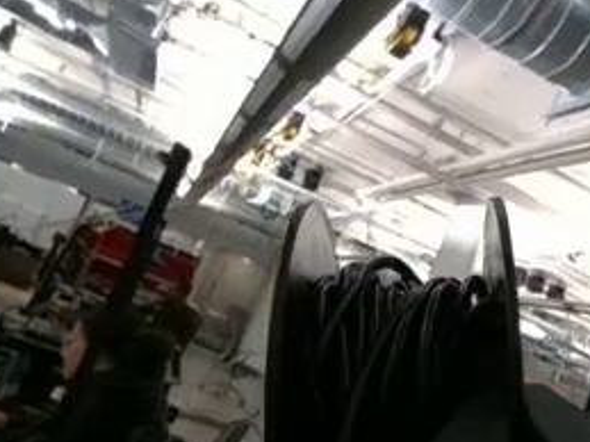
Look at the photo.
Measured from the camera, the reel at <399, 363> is 4.3 in away.
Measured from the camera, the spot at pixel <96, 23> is 214.2 in away.
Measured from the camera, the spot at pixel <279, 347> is 4.6 in away.
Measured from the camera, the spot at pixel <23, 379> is 123.2 in away.
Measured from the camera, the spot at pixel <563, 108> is 118.9 in away.
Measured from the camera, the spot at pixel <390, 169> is 228.8 in away.
